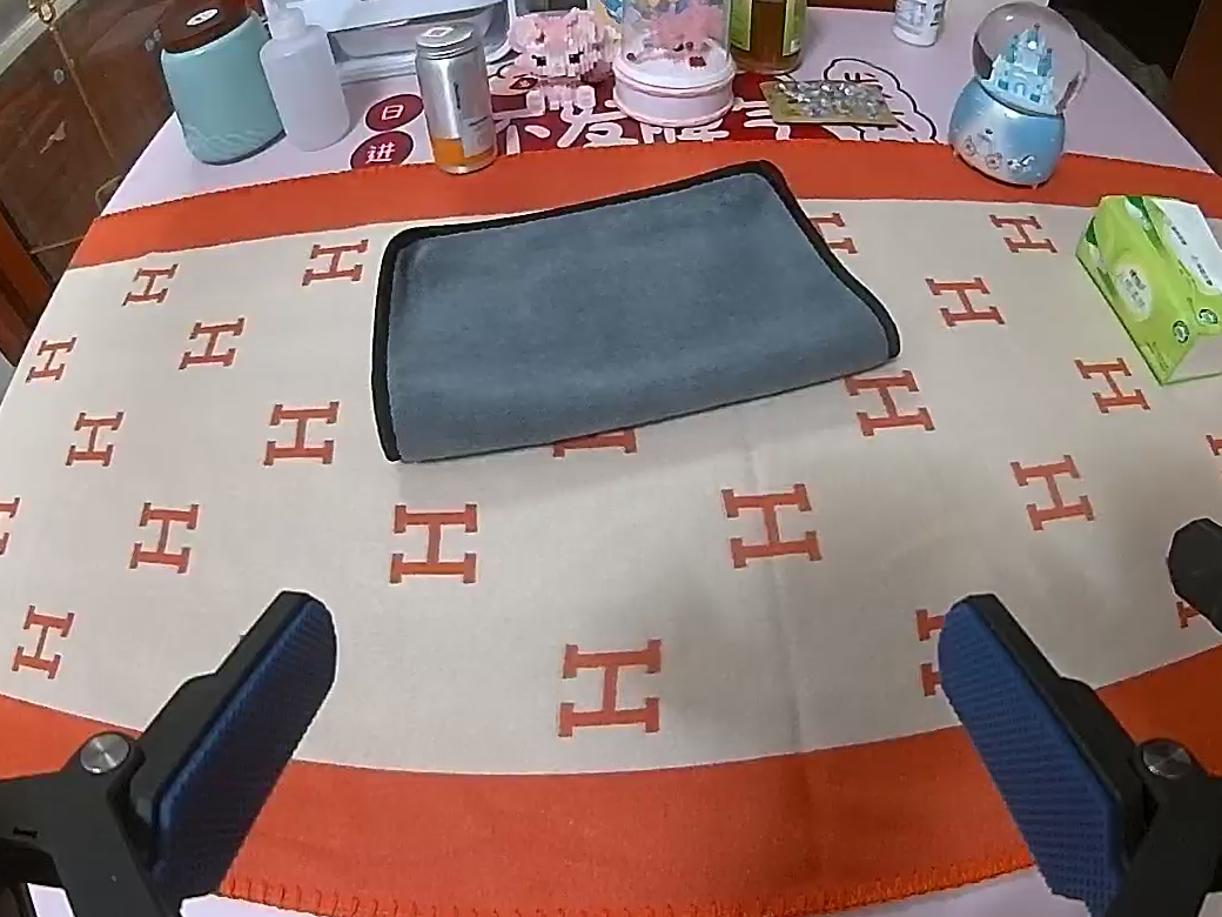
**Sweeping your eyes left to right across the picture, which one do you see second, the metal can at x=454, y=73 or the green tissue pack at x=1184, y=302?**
the green tissue pack

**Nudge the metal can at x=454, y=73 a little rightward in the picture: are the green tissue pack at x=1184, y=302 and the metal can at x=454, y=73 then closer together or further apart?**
closer together

